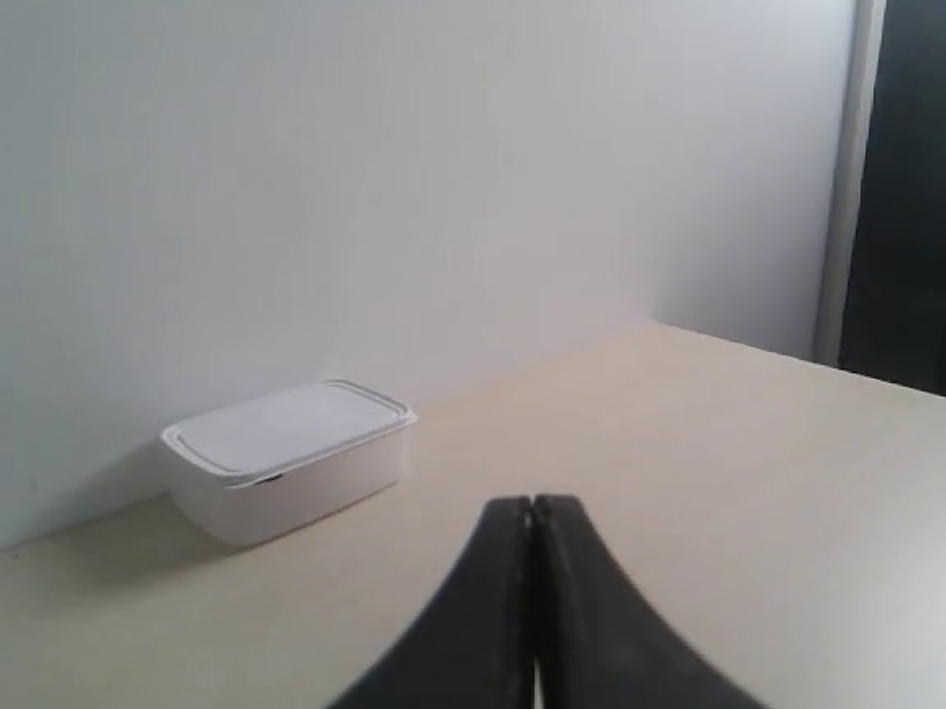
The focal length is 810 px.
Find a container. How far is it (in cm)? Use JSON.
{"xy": [288, 458], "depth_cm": 62.3}
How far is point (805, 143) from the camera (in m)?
1.342
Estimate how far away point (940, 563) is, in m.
0.600
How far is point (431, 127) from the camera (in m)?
0.786
